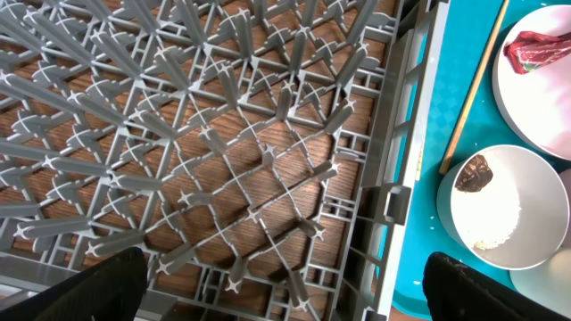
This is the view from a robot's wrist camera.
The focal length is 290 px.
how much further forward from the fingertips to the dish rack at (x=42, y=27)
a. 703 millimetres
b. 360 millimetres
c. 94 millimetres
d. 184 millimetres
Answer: d
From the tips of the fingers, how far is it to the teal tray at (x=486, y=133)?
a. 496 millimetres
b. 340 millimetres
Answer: b
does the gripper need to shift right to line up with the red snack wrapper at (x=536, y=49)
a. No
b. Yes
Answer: b
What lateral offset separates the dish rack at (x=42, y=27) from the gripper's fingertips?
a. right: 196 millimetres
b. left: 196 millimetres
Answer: b
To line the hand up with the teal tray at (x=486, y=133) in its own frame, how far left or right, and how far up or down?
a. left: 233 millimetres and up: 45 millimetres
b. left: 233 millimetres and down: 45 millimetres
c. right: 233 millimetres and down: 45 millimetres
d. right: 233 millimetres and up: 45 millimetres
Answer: c
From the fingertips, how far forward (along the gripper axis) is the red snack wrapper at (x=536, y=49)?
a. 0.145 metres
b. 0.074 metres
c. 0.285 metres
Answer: c
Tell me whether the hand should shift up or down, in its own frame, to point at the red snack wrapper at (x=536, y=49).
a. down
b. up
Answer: b
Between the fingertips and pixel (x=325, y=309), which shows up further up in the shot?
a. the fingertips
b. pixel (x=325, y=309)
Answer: a
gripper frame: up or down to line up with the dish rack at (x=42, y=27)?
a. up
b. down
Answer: a
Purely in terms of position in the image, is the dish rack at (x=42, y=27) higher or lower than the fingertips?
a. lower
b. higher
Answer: b
